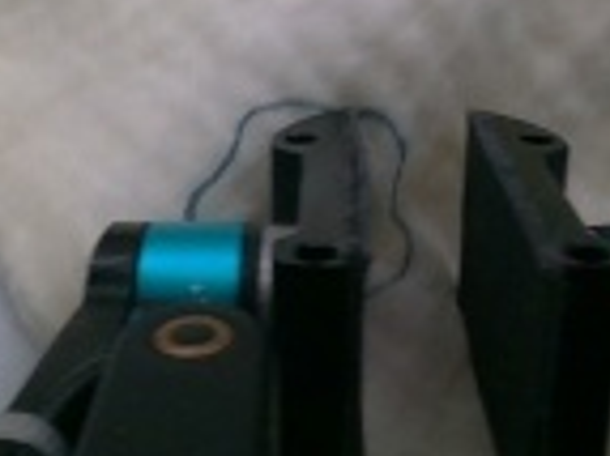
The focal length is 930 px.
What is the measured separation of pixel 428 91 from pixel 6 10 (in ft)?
0.207

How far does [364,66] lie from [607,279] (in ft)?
0.138

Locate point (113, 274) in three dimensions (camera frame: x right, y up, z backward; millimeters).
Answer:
(-17, -4, -83)

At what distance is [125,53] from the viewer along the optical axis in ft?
0.417

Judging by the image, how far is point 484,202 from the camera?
9.2cm

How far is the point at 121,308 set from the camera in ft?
0.267

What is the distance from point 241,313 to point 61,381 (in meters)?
0.015

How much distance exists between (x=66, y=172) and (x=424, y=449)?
58 millimetres

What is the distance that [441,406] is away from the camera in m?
0.094

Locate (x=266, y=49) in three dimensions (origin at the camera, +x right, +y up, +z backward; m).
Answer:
(-0.005, 0.023, -0.115)

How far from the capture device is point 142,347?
71mm

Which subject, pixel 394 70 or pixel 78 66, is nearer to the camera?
pixel 394 70

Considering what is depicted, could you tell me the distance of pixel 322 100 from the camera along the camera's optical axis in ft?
0.349

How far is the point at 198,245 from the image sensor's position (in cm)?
8.4

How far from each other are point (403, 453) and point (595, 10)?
5.4 cm

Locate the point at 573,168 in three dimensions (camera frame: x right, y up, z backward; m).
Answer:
(0.031, 0.007, -0.107)

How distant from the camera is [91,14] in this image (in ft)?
0.425

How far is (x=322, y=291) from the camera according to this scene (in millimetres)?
76

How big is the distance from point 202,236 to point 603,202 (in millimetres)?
48

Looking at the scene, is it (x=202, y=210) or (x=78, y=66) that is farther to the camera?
(x=78, y=66)
